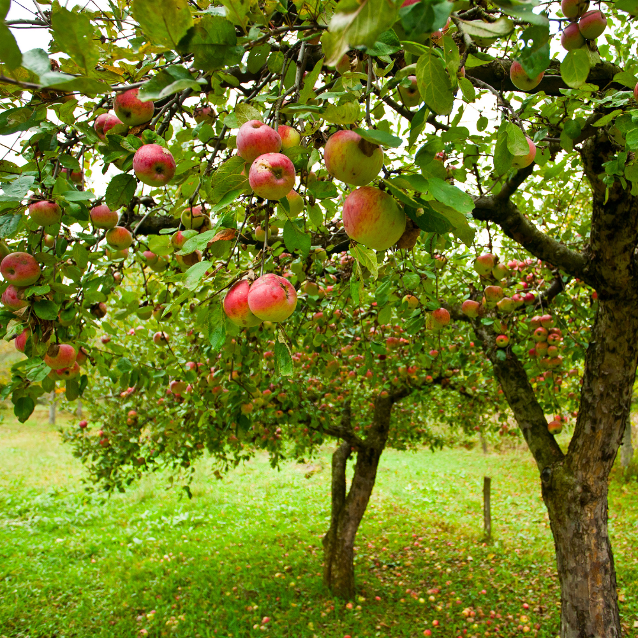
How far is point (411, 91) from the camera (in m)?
1.23
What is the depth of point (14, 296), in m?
1.55
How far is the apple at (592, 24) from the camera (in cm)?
146.8
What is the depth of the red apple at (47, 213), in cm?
132.6
